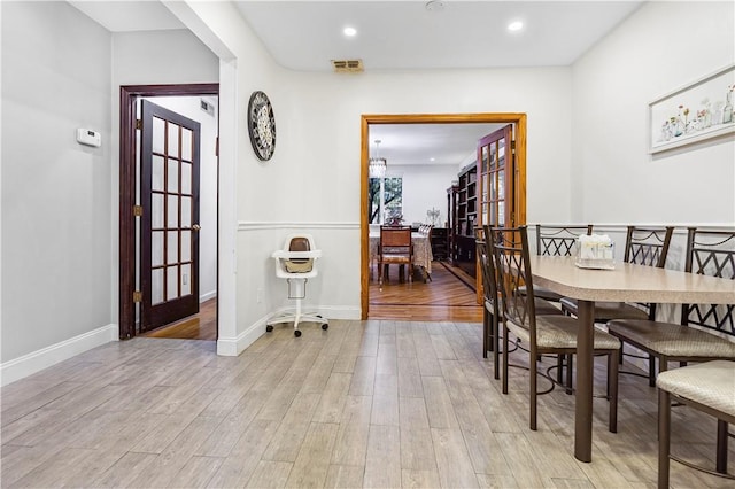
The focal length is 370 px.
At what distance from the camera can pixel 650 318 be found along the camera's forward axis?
2232mm

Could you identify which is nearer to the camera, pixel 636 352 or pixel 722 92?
pixel 722 92

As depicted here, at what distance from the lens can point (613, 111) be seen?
304 cm

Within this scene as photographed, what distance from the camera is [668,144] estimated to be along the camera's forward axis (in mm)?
2416

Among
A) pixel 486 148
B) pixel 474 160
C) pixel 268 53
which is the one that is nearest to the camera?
pixel 268 53

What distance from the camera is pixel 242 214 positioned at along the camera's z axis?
292 centimetres

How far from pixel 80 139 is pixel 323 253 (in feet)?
7.30

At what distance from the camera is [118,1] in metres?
2.67

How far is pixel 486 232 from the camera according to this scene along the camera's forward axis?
82.0 inches

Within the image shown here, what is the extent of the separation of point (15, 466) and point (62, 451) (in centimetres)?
14

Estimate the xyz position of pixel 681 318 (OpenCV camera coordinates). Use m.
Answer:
(1.79, 0.42, 2.10)

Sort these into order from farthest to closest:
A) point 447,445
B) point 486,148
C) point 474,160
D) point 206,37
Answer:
point 474,160 → point 486,148 → point 206,37 → point 447,445

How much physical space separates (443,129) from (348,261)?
10.9 ft

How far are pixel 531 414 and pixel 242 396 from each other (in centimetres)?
152

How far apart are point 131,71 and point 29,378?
8.01ft

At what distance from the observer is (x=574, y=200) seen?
367 cm

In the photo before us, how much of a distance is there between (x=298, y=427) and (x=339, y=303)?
7.15 ft

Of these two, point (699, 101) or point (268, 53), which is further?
point (268, 53)

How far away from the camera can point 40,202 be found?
8.05 ft

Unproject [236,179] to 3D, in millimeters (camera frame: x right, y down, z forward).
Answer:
(-996, -491, 2789)

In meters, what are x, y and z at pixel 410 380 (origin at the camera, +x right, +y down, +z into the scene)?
(0.27, 0.86, 2.33)

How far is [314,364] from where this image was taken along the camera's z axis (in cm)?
259

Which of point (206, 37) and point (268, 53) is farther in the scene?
point (268, 53)
